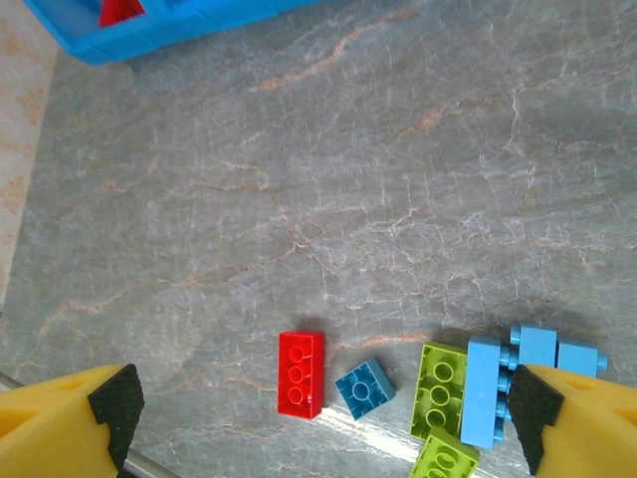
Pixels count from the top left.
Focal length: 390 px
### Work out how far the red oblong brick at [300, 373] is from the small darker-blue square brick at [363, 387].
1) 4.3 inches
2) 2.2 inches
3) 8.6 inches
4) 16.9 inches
2

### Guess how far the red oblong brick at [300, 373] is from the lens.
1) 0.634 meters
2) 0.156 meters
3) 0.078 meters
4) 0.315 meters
4

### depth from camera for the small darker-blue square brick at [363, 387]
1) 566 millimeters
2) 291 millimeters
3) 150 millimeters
2

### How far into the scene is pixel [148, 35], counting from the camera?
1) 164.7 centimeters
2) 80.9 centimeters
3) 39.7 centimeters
3

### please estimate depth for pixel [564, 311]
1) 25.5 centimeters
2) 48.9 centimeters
1

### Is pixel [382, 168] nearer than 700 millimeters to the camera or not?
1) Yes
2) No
1

